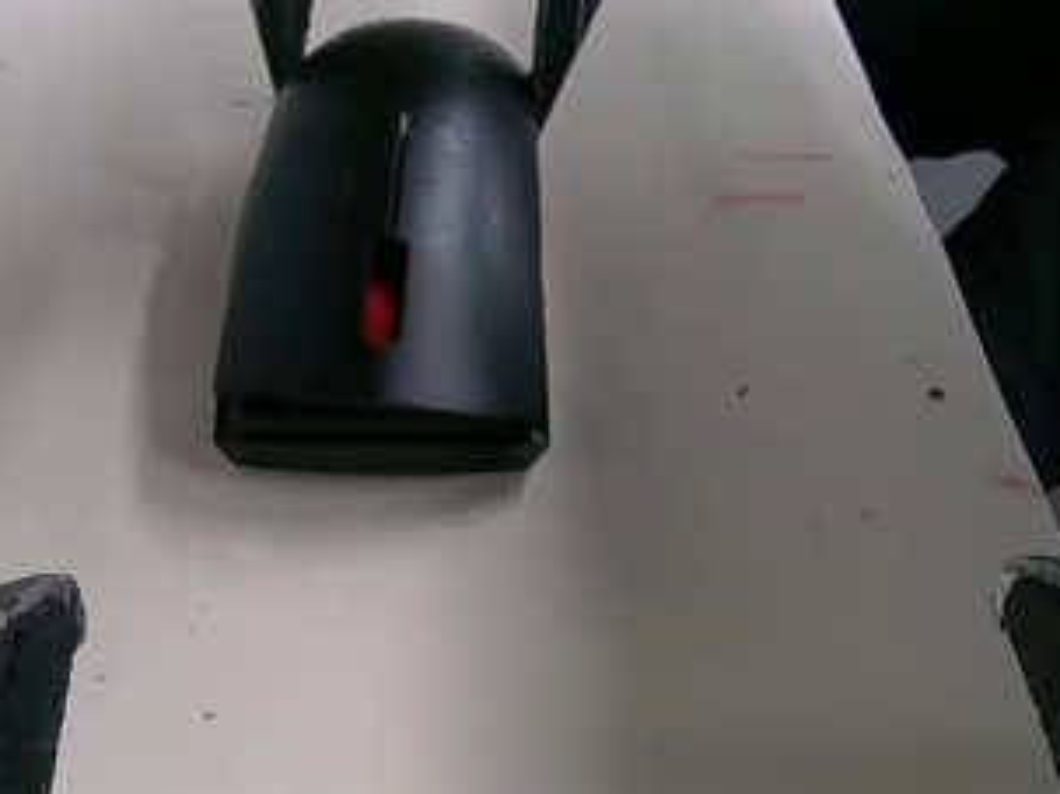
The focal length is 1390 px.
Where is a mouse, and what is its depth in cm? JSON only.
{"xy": [386, 299], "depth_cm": 23.0}
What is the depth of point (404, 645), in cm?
20.6
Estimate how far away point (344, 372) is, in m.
0.22
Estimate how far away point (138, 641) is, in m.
0.21
